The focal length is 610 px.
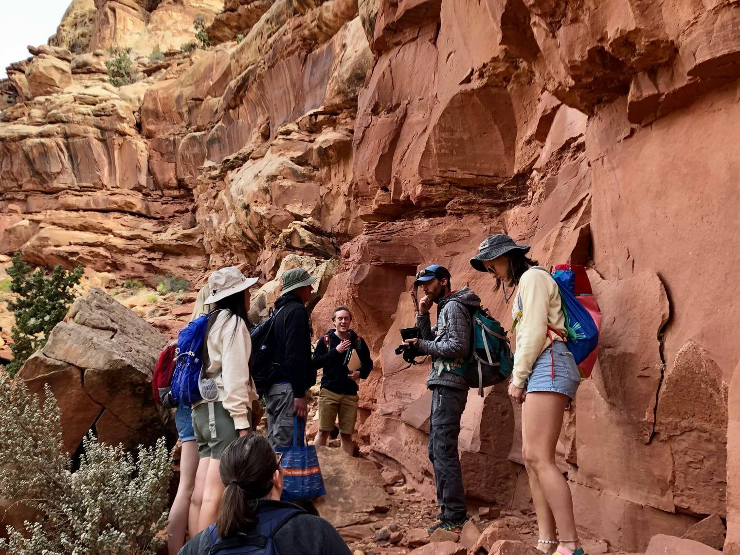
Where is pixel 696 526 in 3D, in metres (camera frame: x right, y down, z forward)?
(1.61, 1.23, 3.02)

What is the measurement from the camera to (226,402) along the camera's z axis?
12.5 feet

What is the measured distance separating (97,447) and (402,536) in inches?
98.9

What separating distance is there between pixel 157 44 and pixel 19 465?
3659 cm

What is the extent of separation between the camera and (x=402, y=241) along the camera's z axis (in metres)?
7.63

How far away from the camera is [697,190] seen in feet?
11.1

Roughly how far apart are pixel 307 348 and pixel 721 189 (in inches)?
108

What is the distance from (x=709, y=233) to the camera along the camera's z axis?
10.8ft

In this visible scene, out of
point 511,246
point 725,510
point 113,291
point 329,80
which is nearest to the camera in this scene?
point 725,510

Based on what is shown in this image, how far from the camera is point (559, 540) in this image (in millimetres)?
3158

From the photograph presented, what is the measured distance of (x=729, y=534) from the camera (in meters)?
2.52

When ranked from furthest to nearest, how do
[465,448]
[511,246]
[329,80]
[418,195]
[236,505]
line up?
[329,80]
[418,195]
[465,448]
[511,246]
[236,505]

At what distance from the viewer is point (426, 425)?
18.9 feet

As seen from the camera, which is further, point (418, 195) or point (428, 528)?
point (418, 195)

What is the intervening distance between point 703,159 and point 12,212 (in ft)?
101

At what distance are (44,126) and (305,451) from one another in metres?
28.3

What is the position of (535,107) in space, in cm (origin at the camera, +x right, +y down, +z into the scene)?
(178, -183, 669)

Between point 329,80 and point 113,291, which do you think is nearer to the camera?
point 329,80

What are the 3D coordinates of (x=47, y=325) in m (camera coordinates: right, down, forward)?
(-7.44, 1.10, 13.67)

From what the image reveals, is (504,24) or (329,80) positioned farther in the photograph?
(329,80)

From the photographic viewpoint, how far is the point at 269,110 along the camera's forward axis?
66.6 feet

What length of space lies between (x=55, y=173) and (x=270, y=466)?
29.3 metres

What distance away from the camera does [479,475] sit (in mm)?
4804
